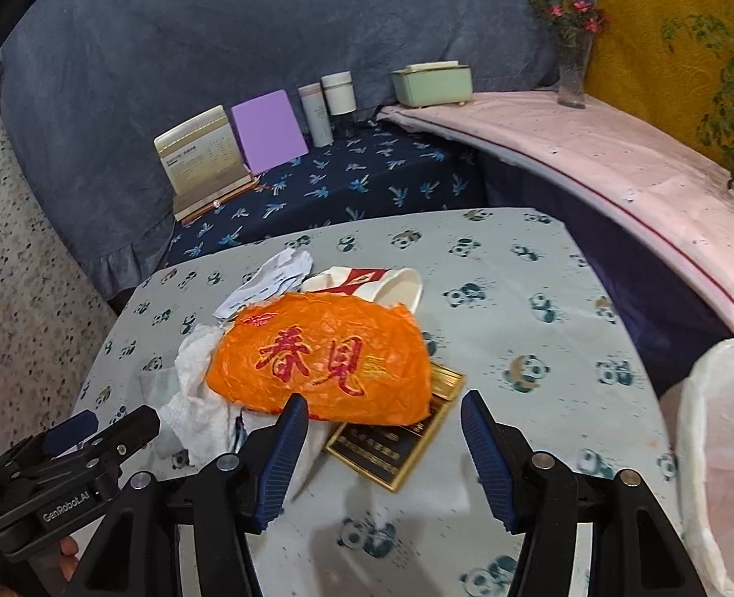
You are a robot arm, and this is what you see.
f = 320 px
What's the camera depth reading for pixel <393, 138> in centimetres?
78.5
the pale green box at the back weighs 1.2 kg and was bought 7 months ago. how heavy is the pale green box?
the pale green box weighs 1.2 kg.
depth of the orange bag at <321, 356>
Give it in centimetres.
18.5
Tell me the distance from the camera to pixel <333, 251>. Give it in centimetres.
37.4
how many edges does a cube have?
a cube has 12 edges.
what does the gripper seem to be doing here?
picking up items from a pile
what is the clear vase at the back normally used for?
it's normally used for holding flowers.
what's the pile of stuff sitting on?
a table with a panda-print cloth
